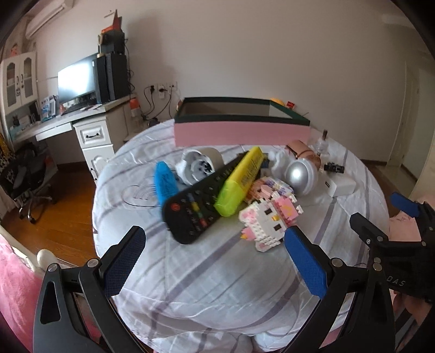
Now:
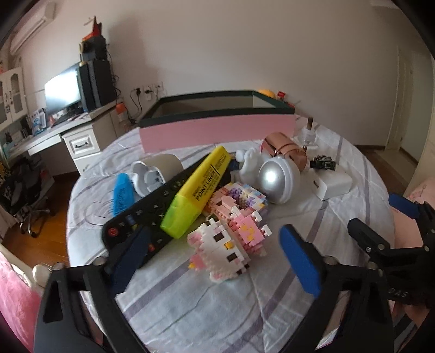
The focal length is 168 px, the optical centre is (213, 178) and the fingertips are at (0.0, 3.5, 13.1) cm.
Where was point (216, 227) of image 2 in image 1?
[266, 204]
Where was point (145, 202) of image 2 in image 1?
[201, 184]
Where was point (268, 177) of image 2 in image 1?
[294, 174]
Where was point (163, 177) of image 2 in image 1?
[212, 166]
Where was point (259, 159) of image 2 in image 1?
[286, 160]
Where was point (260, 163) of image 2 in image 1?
[287, 163]
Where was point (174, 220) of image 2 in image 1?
[229, 199]
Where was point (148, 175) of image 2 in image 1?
[196, 163]
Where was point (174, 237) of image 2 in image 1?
[224, 215]
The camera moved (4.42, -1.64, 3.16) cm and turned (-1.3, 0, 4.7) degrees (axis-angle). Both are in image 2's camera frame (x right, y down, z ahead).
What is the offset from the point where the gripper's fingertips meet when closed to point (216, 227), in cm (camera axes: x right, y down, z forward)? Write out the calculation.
Same point in image 1: (266, 204)
Lens distortion: small
Corrected for the turn = (266, 204) rotated by (1.3, 0, -4.7) degrees = (268, 196)
Shift in x = 268 − 216 = 52 px
Pixels from centre = 268 − 213 = 55 px
Depth = (focal length × move right − pixels from centre × move ahead) / shift = (168 × 4.42 − 55 × 3.16) / 52 = (742.56 − 173.8) / 52 = 568.76 / 52 = 10.9 cm
Right of the camera = (x − centre x) × depth / focal length = (216 − 213) × 10.9 / 168 = 0.2 cm
Down from the camera = (y − centre y) × depth / focal length = (227 − 178) × 10.9 / 168 = 3.2 cm
Offset = (right, down, depth) − fingertips = (0.2, 3.2, 10.9) − (0.0, 3.5, 13.1) = (0.2, -0.3, -2.2) cm
Would the fingertips close on that exact spot? yes
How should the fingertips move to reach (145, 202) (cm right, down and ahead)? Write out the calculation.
Same point in image 1: (201, 184)
Lens distortion: too large to triangulate
Depth ≈ 12.7 cm
Right of the camera ≈ -5.5 cm
Down from the camera ≈ 1.9 cm
Offset = (right, down, depth) − fingertips = (-5.5, 1.9, 12.7) − (0.0, 3.5, 13.1) = (-5.5, -1.6, -0.4) cm
Would the fingertips close on that exact spot? no
